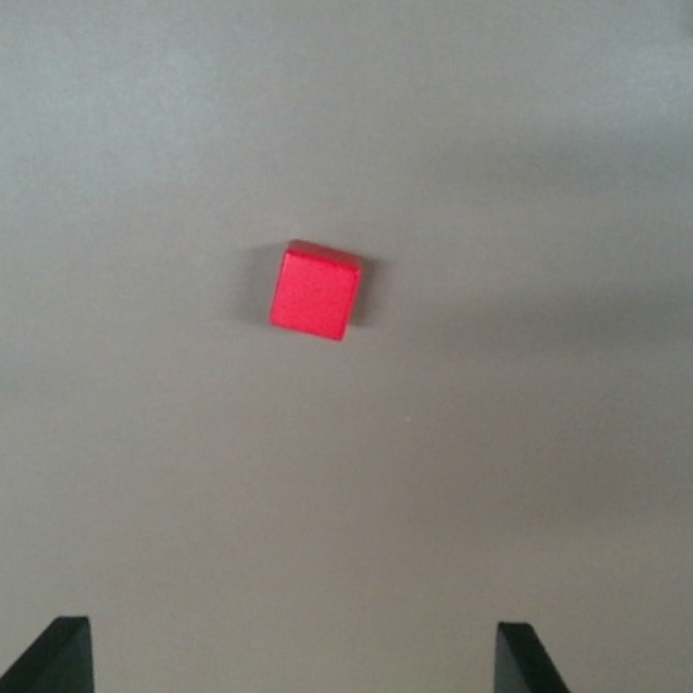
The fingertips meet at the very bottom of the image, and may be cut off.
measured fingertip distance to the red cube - 30cm
